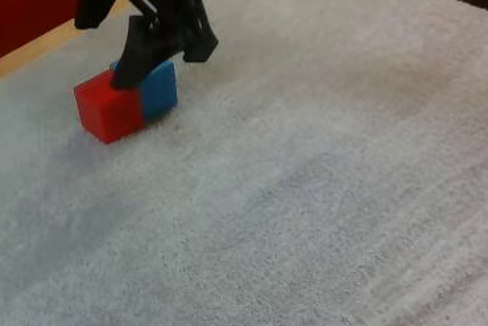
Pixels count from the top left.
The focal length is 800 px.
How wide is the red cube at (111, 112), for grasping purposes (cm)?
5.2 cm.
